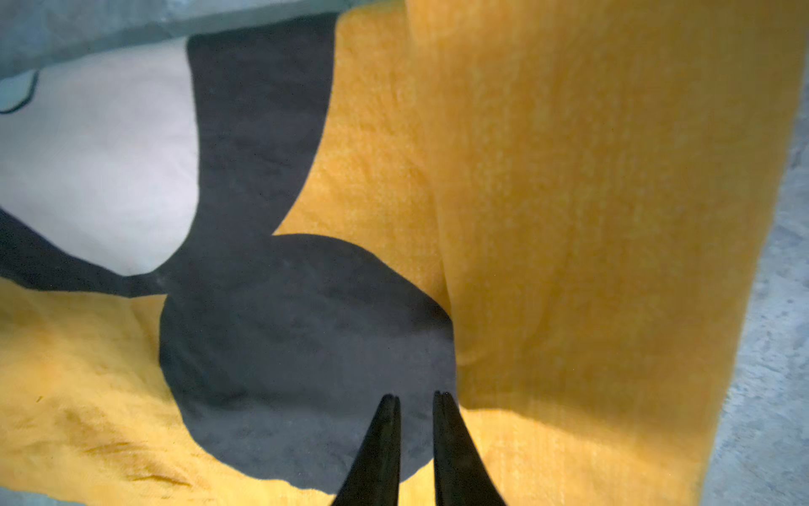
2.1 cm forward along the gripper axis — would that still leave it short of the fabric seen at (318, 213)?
Yes.
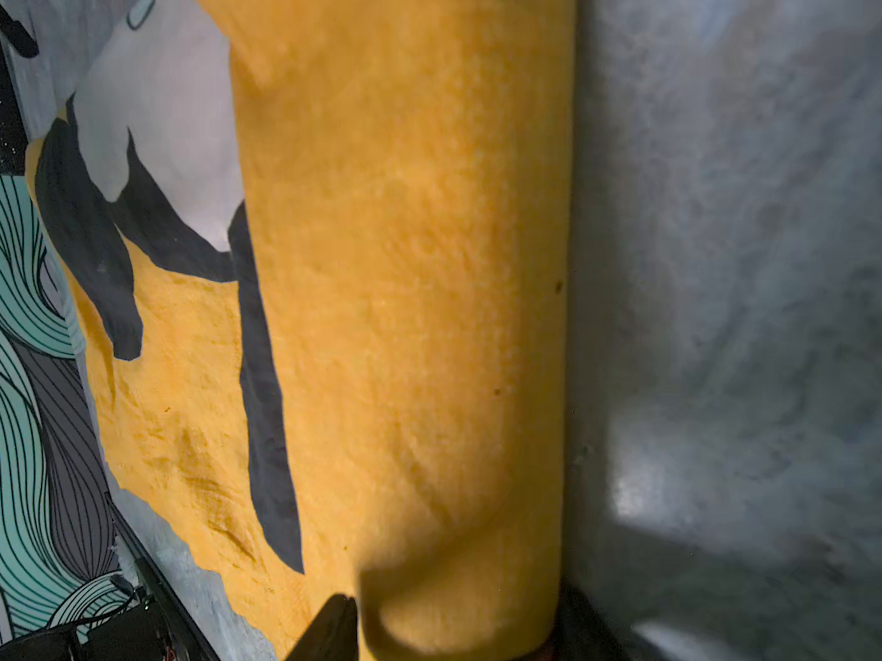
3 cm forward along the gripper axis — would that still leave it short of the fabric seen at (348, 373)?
No.
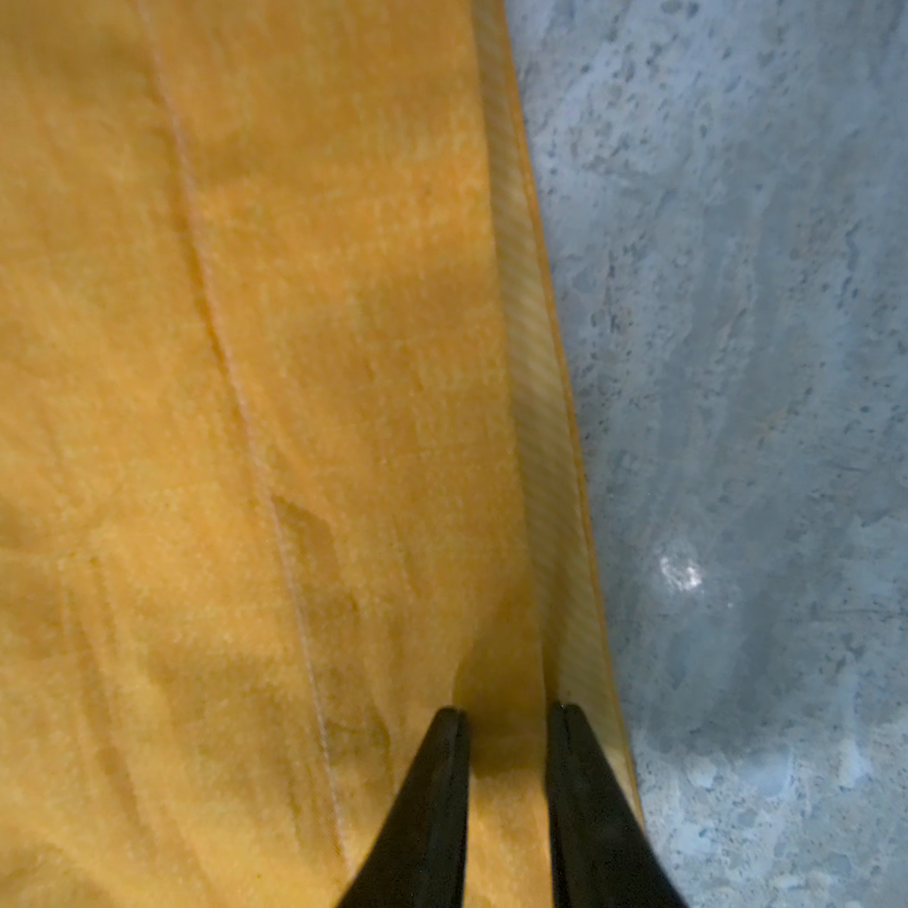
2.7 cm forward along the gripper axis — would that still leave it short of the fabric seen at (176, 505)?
No.
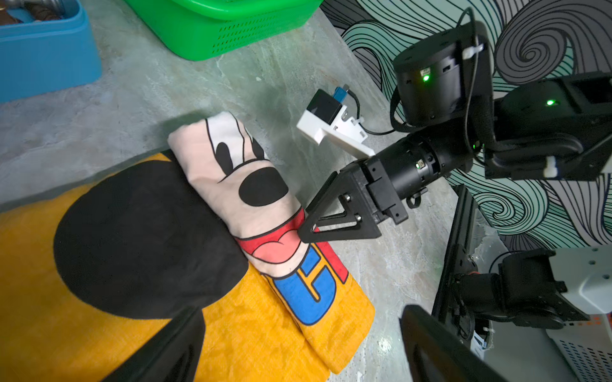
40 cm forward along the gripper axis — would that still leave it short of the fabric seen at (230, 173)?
No.
